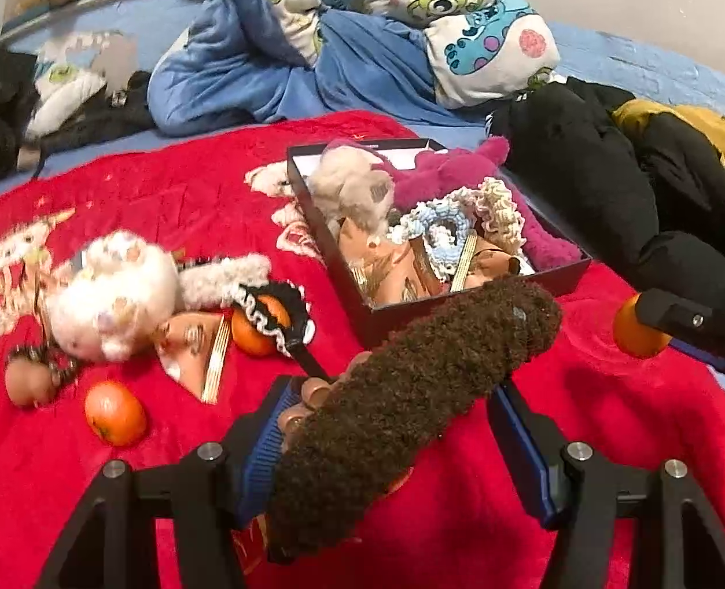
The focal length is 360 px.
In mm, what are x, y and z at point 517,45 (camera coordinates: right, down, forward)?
(363, -606, 642)

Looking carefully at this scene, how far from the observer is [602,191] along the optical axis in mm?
311

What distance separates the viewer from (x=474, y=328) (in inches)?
3.79

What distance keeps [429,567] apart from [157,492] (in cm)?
12.1

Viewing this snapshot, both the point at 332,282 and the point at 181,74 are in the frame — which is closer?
the point at 332,282

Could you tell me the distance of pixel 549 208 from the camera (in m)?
0.442

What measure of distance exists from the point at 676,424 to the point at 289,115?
0.805m

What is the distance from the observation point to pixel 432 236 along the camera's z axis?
29.1 centimetres

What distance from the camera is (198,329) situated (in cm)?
19.8

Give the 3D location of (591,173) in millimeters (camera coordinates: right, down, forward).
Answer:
(257, -138, 323)

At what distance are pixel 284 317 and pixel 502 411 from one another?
0.159 metres

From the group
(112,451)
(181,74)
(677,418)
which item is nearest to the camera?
(112,451)

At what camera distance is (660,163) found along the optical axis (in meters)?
0.290

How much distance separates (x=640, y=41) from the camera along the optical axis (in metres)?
0.526

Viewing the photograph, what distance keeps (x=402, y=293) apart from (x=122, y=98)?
1036mm

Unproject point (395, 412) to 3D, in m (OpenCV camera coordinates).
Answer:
(0.008, 0.029, 0.083)

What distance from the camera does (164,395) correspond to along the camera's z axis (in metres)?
0.189

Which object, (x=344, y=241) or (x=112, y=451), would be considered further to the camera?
(x=344, y=241)

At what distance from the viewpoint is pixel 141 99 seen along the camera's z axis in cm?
72.9

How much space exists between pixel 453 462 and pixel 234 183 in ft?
1.371

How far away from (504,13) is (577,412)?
3.035 ft

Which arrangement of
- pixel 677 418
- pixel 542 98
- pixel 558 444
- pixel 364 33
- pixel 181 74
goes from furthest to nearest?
pixel 364 33, pixel 181 74, pixel 542 98, pixel 677 418, pixel 558 444
